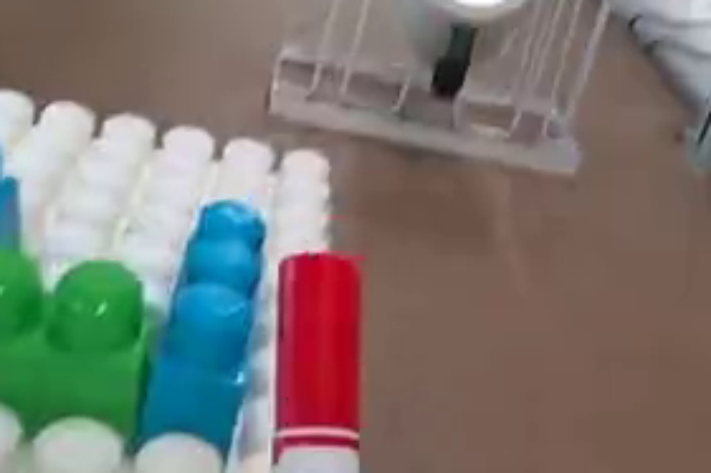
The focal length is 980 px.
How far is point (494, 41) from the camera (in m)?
0.652
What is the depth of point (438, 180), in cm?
64.8
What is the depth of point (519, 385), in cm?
46.1
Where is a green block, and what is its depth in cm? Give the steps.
Location: (41, 352)
Edges: (32, 431), (49, 291)
Size in the image = sqrt((49 - 32)^2 + (431 - 291)^2) = 141 px
True size ≈ 4.6 cm
Depth = focal length * true size / size in the image = 980 * 4.6 / 141 = 32.0 cm
